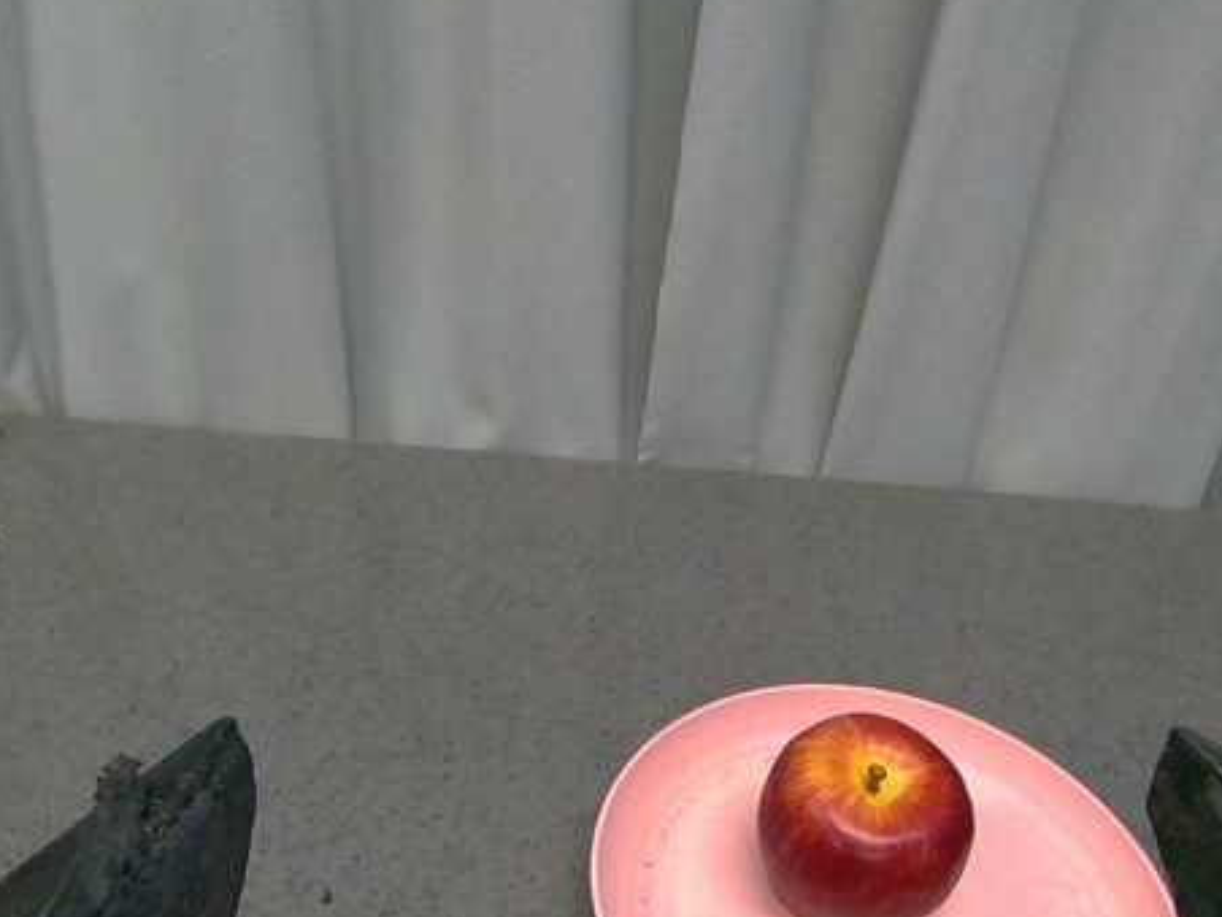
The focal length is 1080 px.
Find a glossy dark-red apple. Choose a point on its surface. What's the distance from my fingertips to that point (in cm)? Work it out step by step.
Where the fingertips would meet: pixel (702, 758), depth ≈ 10.2 cm
Glossy dark-red apple: pixel (861, 810), depth ≈ 38.6 cm
Ahead = object depth − fingertip depth = 38.6 − 10.2 = 28.4 cm
Right of the fingertips ≈ 8.5 cm
Down from the fingertips ≈ 7.0 cm
Total distance = √(ahead² + right² + down²) = √(28.4² + 8.5² + 7.0²) = 30.5 cm
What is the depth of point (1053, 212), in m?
0.65
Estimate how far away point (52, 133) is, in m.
0.64
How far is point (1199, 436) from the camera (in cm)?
71.7
